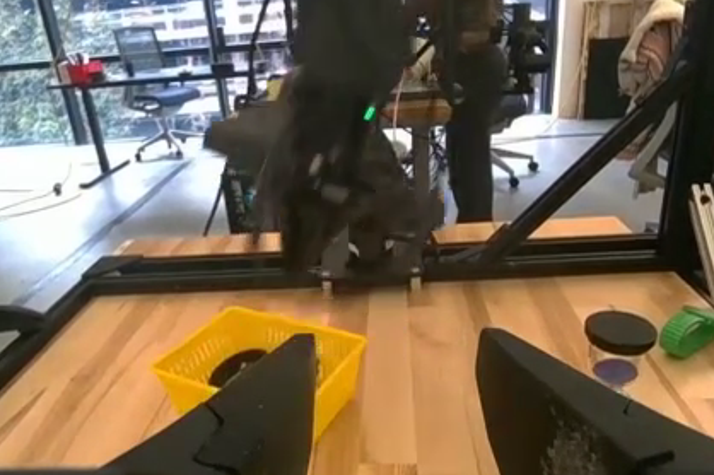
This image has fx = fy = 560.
### Should you shift left or right to be lined up with the yellow tray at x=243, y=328?
left

### Along the gripper's pointing direction, would the yellow tray lie beyond a 20 inches advance? Reply YES or NO.
NO

